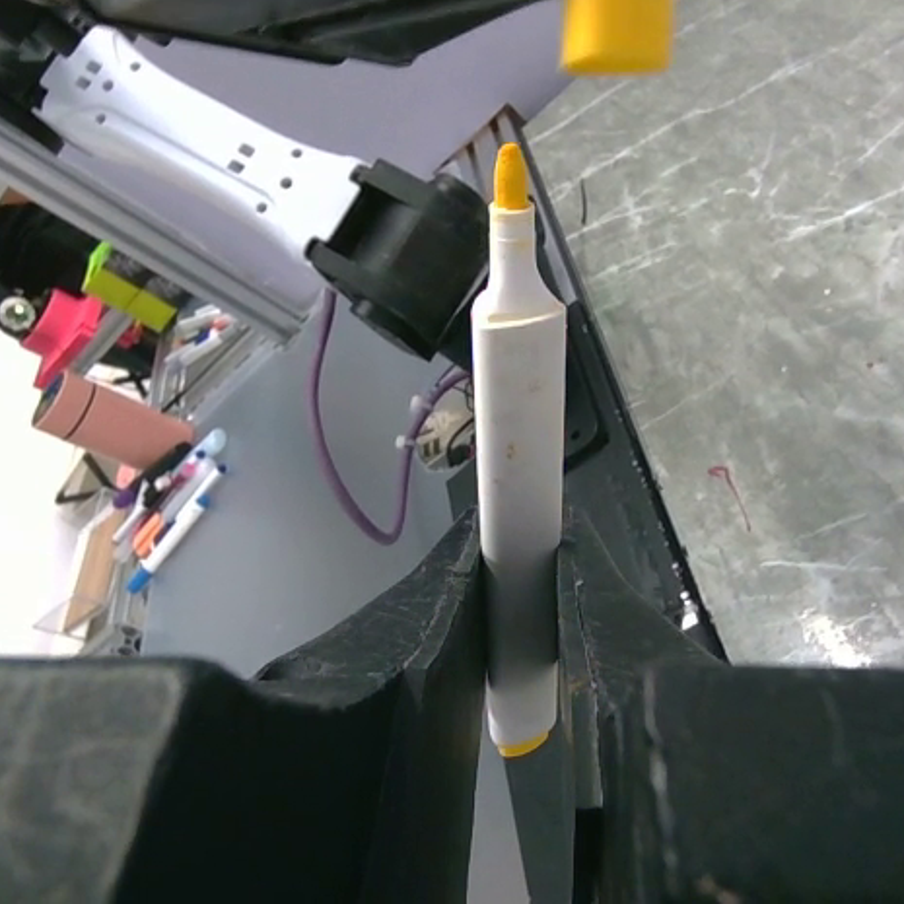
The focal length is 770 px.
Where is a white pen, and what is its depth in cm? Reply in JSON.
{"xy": [518, 312], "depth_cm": 10.0}
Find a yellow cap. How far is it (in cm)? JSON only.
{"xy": [617, 10], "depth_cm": 8.2}
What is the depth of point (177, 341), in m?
0.982
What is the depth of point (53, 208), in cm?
61.2
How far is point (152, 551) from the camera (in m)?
0.716
